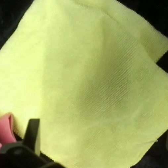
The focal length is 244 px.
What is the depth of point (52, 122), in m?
0.258
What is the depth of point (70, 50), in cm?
24.5
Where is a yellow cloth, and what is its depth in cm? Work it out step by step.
Position in the image: (85, 72)
Edge pixels: (14, 31), (163, 133)
Apparent span = √((163 - 14)² + (133 - 31)²) = 181 px
Real span ≈ 18.4 cm
Distance from the camera = focal length × real span / apparent span = 244 × 18.4 / 181 = 24.8 cm
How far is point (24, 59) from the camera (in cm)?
25.5
